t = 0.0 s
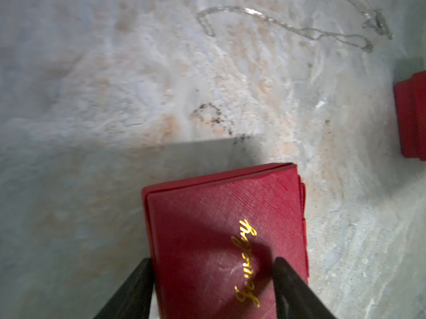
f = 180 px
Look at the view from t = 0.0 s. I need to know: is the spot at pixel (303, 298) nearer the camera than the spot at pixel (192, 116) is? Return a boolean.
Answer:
True
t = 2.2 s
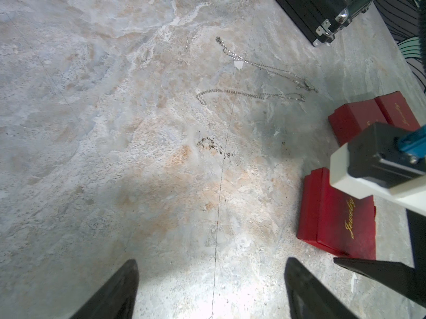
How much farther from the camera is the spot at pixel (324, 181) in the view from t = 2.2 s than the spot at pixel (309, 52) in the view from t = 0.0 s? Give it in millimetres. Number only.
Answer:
57
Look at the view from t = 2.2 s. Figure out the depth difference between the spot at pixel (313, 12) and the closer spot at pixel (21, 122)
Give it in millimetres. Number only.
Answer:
172
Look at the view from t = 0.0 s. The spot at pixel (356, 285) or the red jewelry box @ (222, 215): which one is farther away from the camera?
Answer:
spot at pixel (356, 285)
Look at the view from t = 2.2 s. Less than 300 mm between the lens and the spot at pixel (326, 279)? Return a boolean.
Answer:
True
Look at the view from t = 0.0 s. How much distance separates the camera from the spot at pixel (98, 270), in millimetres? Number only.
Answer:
97
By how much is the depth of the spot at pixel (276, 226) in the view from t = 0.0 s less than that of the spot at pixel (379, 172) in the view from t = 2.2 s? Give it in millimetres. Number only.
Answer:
21
